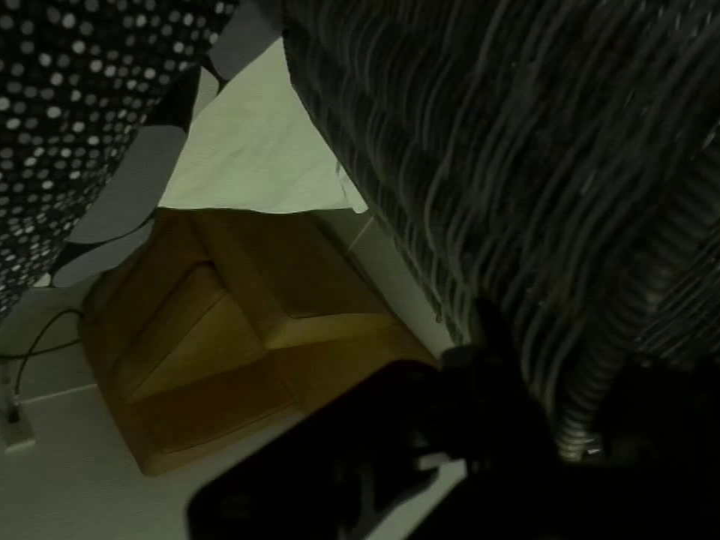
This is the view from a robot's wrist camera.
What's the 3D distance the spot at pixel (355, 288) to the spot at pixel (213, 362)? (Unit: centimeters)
Looks like 53 centimetres.
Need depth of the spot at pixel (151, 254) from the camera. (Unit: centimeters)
The camera is 164 centimetres from the spot at pixel (151, 254).
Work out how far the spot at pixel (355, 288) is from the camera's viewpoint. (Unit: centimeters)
175 centimetres from the camera.
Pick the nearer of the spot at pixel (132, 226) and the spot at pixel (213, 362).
The closer one is the spot at pixel (132, 226).
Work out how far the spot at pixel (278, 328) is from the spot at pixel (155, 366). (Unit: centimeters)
About 46 centimetres, straight-line.
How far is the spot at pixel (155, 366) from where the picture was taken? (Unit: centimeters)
Approximately 163 centimetres.
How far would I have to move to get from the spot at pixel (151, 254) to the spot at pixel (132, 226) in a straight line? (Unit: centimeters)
I get 127 centimetres.
